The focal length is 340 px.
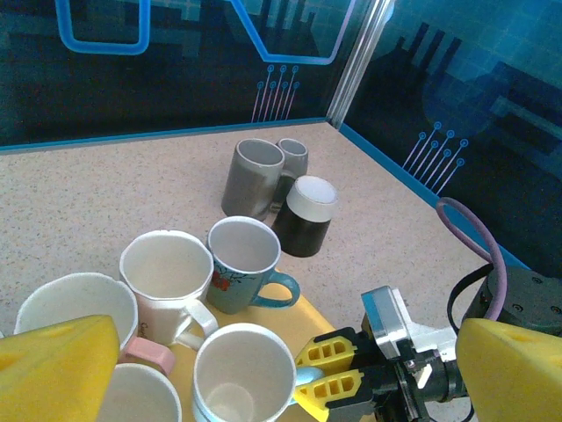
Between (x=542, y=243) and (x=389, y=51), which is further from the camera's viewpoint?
(x=389, y=51)

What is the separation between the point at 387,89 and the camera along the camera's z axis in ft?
2.833

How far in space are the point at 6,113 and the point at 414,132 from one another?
815 millimetres

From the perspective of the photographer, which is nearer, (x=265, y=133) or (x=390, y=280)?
(x=390, y=280)

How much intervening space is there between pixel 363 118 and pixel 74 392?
0.953m

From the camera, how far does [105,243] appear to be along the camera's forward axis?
451 millimetres

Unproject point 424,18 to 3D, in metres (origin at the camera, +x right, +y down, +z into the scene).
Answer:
(0.320, -0.429, 0.755)

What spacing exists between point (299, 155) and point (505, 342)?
49.7 centimetres

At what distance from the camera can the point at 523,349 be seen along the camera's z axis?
0.071m

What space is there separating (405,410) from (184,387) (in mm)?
212

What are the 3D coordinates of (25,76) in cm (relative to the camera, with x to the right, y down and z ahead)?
(-38.5, -20.3, 51.0)

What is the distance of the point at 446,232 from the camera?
69.9 centimetres

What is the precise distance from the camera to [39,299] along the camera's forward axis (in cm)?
26.2

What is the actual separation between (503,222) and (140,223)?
0.713 m

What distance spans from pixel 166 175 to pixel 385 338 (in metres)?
0.468

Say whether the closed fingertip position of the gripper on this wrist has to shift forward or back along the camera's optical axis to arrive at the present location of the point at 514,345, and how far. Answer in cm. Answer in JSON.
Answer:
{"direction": "back", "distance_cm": 2.0}

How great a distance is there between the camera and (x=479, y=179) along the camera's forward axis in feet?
2.421

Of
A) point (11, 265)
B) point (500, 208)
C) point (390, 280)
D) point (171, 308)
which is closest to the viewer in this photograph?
point (171, 308)

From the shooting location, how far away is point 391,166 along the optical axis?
89.3 centimetres

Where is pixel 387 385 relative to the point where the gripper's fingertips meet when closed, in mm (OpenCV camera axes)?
(83, 104, 175)

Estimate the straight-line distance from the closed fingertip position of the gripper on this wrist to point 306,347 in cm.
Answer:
23.4

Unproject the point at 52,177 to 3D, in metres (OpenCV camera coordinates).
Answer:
(-0.346, -0.050, 0.512)

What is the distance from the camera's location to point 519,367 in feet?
0.228

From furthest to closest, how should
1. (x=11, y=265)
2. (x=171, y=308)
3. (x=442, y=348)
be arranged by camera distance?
(x=11, y=265) > (x=171, y=308) > (x=442, y=348)

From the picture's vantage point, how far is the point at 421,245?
0.641 metres

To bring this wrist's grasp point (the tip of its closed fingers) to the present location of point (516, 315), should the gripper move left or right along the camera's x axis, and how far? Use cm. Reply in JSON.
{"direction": "right", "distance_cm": 15.9}
